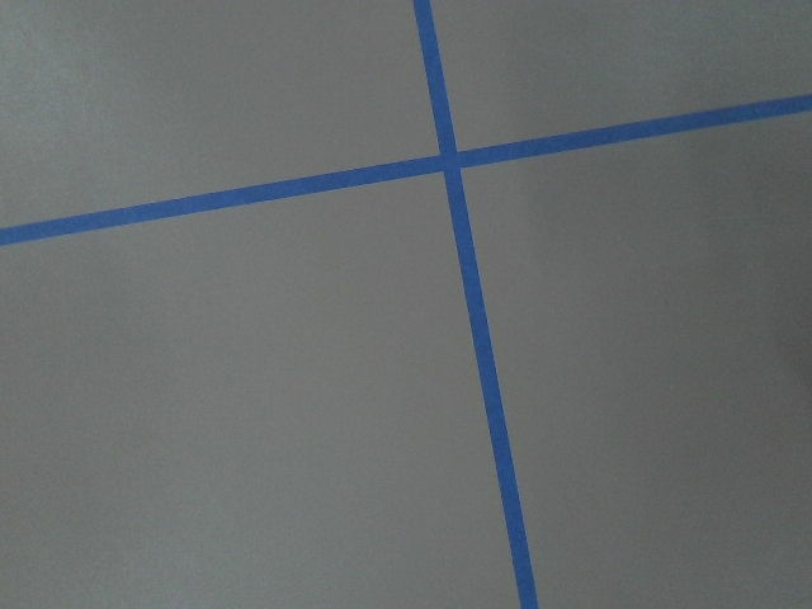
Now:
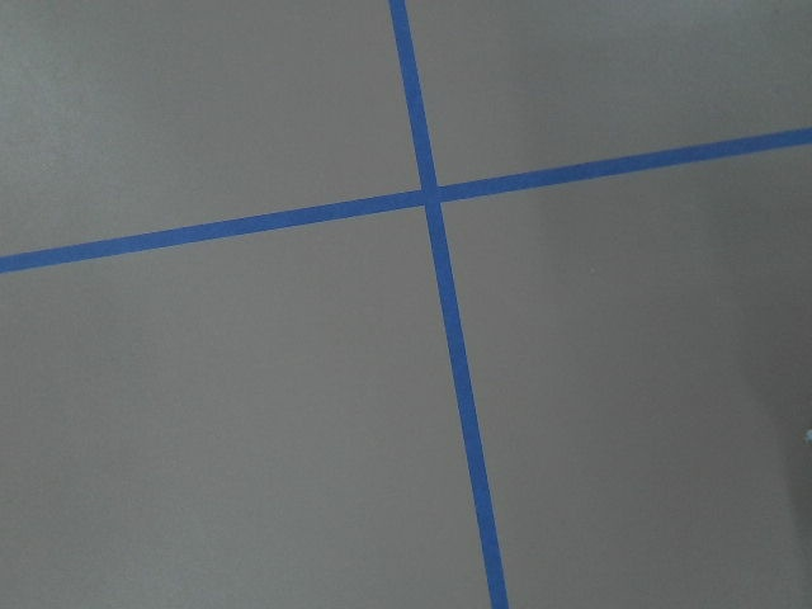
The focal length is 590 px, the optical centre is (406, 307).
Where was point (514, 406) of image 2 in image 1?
[537, 378]
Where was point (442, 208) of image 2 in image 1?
[461, 174]
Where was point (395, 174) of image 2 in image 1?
[412, 139]
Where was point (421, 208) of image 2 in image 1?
[440, 174]
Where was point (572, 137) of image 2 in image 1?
[596, 99]
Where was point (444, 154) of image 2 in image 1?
[463, 117]
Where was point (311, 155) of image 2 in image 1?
[325, 119]
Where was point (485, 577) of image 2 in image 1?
[509, 553]
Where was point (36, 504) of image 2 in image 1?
[46, 483]
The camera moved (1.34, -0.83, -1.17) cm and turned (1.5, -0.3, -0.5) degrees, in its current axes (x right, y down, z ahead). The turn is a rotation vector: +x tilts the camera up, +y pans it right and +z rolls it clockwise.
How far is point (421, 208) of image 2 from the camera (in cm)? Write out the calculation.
Match in image 1: (440, 174)
Lens distortion: small
Without the rotation = (440, 174) rotated by (-1.5, 0.3, 0.5) degrees = (444, 190)
Shift in x = 444 − 421 = 23 px
Pixels from centre = 444 − 406 = 38 px
Depth = (focal length × move right − pixels from centre × move ahead) / shift = (590 × 1.34 − 38 × (-1.17)) / 23 = (790.6 − (-44.46)) / 23 = 835.06 / 23 = 36.3 cm
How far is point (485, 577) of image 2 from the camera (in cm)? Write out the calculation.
Match in image 1: (509, 553)
Lens distortion: small
Without the rotation = (509, 553) rotated by (-1.5, 0.3, 0.5) degrees = (511, 572)
Shift in x = 511 − 485 = 26 px
Pixels from centre = 511 − 406 = 105 px
Depth = (focal length × move right − pixels from centre × move ahead) / shift = (590 × 1.34 − 105 × (-1.17)) / 26 = (790.6 − (-122.85)) / 26 = 913.45 / 26 = 35.1 cm
